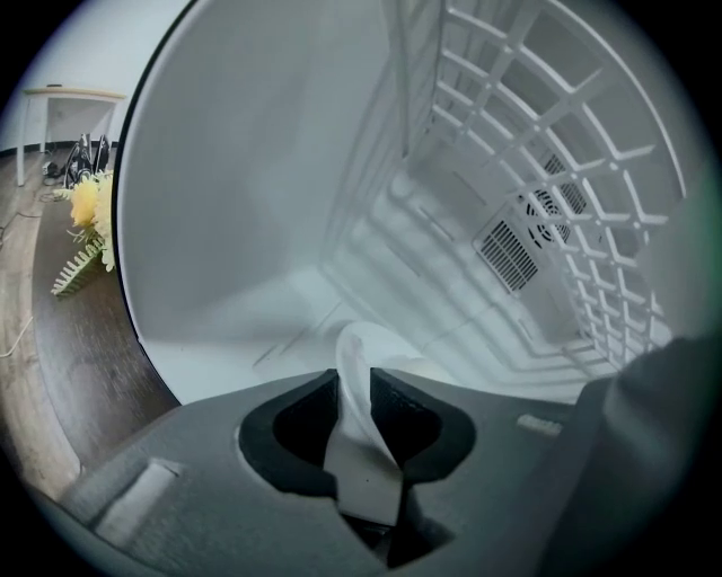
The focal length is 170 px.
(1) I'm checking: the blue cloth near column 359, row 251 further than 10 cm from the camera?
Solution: I can't see the blue cloth here.
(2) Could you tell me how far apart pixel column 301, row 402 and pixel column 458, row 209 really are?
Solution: 23.2 cm
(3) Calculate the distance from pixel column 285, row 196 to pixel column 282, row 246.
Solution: 4.0 cm
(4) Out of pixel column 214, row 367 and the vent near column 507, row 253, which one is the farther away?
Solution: the vent near column 507, row 253
